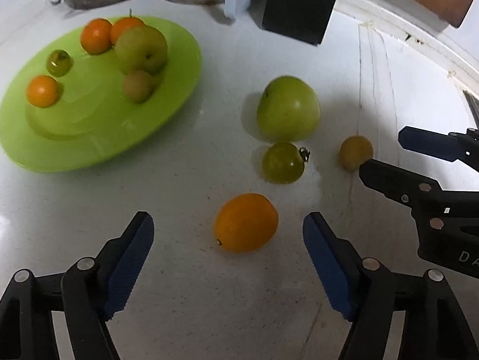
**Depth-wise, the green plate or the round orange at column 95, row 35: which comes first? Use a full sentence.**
Measured from the camera, the closer of the green plate and the round orange at column 95, row 35 is the green plate.

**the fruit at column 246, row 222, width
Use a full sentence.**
The span of the fruit at column 246, row 222 from edge to edge is 3.6 centimetres.

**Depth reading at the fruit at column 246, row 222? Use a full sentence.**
The distance from the camera to the fruit at column 246, row 222 comes out to 12.6 centimetres.

